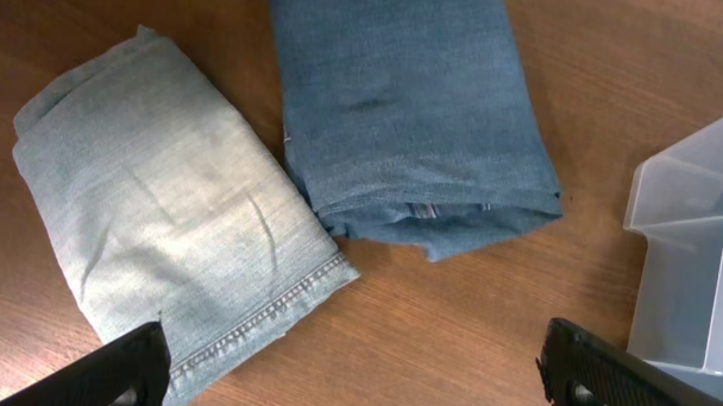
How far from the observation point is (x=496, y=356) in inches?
11.64

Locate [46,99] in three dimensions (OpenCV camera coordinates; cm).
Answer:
(-22.5, -7.5, 27.3)

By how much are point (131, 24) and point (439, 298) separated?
1.179 ft

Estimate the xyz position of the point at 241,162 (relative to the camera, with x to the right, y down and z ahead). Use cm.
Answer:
(-8.8, -3.0, 28.4)

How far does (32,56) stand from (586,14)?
1.641 feet

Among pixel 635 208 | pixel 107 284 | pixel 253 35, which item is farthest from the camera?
pixel 253 35

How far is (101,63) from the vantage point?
0.281 m

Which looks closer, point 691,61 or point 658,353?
point 658,353

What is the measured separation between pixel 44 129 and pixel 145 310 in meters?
0.147

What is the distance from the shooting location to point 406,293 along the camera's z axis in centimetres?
30.3

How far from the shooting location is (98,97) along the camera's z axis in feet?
0.899

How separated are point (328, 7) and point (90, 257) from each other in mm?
242

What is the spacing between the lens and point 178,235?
10.52 inches

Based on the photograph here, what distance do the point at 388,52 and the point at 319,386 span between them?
0.253m

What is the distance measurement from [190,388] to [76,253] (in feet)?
0.390

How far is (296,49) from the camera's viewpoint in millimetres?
284

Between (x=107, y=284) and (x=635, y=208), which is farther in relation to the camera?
(x=635, y=208)

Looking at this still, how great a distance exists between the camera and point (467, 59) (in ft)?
0.938

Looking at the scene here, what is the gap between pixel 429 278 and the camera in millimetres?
306

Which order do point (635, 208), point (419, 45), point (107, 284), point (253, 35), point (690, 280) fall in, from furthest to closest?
point (253, 35)
point (635, 208)
point (419, 45)
point (107, 284)
point (690, 280)

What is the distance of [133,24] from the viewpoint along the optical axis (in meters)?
0.343

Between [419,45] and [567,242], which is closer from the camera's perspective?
[419,45]

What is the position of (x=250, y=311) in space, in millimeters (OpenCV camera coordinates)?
(-73, 72, 253)
